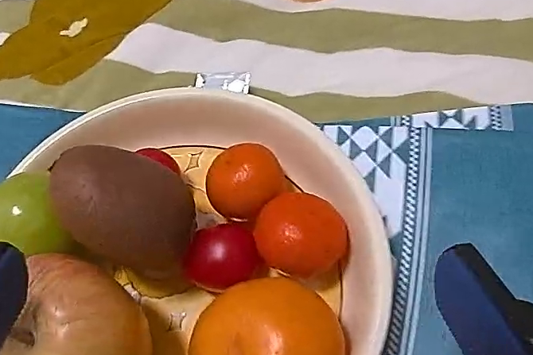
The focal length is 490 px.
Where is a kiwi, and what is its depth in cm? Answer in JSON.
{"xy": [123, 209], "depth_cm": 18.3}
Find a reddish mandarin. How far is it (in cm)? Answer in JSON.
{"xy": [300, 233], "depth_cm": 18.7}
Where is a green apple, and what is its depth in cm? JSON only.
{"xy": [20, 213], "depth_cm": 20.0}
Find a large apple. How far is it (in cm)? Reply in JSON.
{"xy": [68, 352], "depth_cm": 14.5}
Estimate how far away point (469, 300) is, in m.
0.087
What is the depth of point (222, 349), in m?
0.154
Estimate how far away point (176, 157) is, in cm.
25.9
